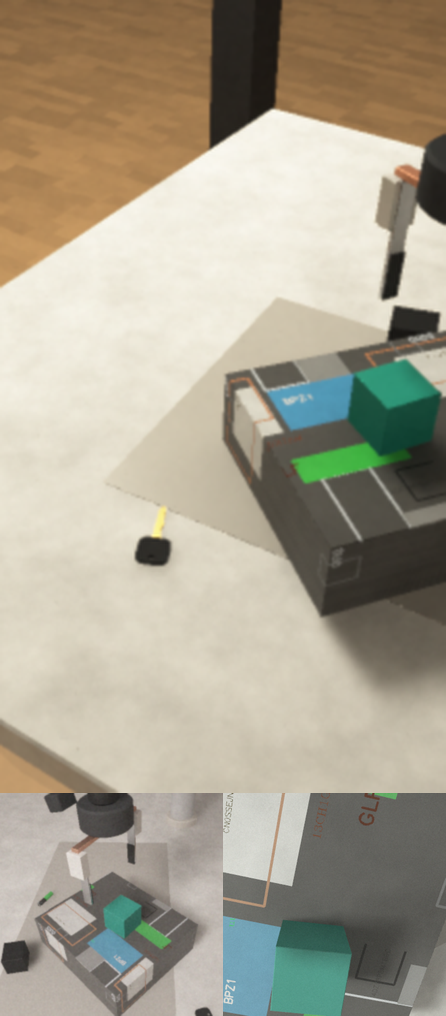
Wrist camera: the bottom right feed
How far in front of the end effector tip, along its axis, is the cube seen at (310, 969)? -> About 3.4cm.
